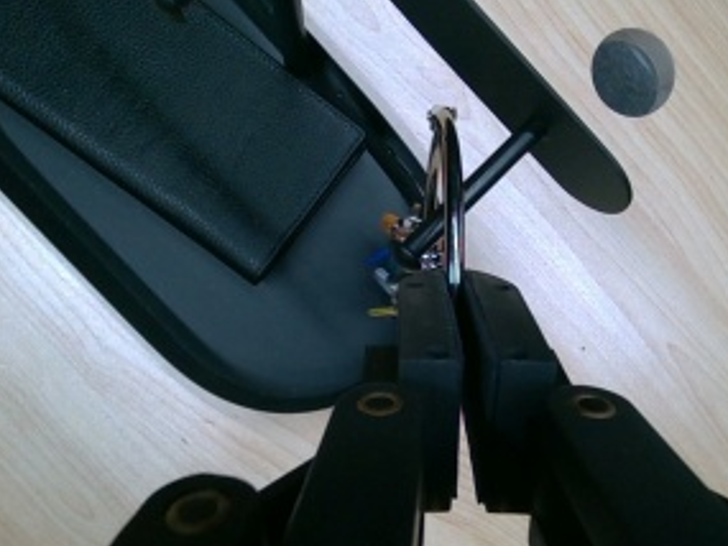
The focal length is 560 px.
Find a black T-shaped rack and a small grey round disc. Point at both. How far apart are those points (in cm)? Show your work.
Black T-shaped rack: pixel (519, 98), depth ≈ 11.7 cm
Small grey round disc: pixel (632, 70), depth ≈ 31.3 cm
Offset in the image plane ≈ 13.6 cm
Depth offset = 31.3 - 11.7 = 19.6 cm
Distance = √(offset in the image plane² + depth offset²) = √(13.6² + 19.6²) = 23.9 cm
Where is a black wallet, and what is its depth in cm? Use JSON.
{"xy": [149, 108], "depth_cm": 28.2}
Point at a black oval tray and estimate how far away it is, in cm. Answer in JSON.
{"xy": [126, 309], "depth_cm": 28.5}
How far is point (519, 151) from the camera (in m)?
0.123
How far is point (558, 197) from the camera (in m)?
0.311
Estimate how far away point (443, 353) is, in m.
0.081
